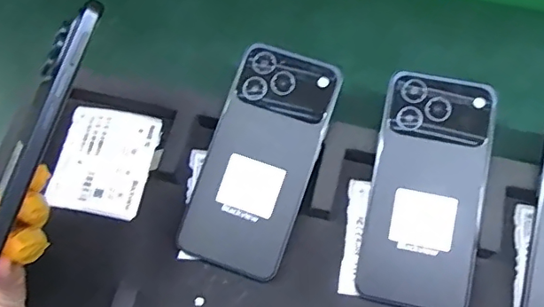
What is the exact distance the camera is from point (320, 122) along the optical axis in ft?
1.226

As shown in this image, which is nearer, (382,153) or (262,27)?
(382,153)

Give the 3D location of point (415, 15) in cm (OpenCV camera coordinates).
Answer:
(12.4, -11.9, 44.7)

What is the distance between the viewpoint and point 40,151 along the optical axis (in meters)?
0.271

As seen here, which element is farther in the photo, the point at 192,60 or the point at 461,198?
the point at 192,60

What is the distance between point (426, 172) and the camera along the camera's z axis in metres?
0.361

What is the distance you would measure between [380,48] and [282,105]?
118mm

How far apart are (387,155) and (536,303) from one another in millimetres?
137

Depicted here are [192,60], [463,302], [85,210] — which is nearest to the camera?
[463,302]

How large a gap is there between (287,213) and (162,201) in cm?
9.7

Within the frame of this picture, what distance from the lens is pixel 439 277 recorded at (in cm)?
35.0

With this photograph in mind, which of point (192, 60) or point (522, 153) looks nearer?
point (522, 153)

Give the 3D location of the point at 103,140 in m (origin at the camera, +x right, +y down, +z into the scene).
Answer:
(-0.132, -0.010, 0.405)

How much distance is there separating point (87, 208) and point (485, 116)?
0.969 ft

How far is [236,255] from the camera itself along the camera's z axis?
36.6 cm

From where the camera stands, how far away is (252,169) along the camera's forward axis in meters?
0.370

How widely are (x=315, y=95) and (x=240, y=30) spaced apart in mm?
112

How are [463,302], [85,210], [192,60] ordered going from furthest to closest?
[192,60], [85,210], [463,302]

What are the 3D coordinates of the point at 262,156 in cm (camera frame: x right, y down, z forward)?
(-0.7, 0.2, 37.3)

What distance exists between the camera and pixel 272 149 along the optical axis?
374 millimetres

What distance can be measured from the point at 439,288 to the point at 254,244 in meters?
0.129

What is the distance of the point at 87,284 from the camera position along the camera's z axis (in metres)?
0.366

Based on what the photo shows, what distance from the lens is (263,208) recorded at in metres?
0.367
